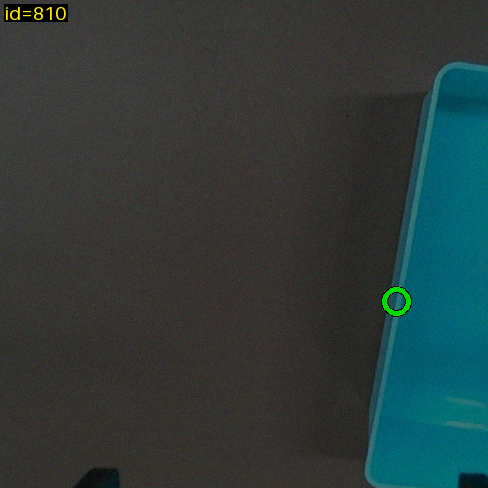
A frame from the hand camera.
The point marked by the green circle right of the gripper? yes
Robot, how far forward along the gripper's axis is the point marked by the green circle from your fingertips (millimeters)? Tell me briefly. Approximately 271 mm.
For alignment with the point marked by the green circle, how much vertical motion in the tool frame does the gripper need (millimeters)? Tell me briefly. Estimate: 8 mm up.
